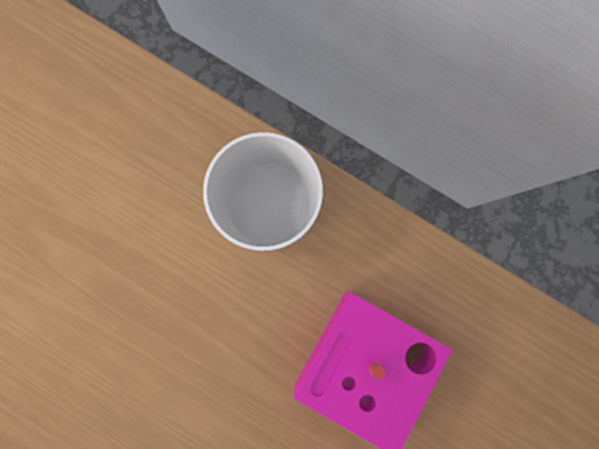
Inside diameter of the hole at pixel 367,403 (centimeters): 1.6
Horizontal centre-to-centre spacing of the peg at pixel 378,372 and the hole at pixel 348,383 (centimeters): 2.9
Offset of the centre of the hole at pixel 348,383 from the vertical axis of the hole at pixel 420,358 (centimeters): 7.3
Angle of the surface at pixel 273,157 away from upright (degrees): 6
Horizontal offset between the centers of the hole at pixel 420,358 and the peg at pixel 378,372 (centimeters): 4.5
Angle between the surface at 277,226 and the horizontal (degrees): 0
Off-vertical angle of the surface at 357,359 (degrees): 90
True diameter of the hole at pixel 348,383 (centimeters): 1.3
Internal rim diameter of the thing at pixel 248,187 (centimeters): 10.0
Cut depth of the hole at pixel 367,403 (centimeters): 1.5
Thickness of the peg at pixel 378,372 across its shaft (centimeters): 1.2
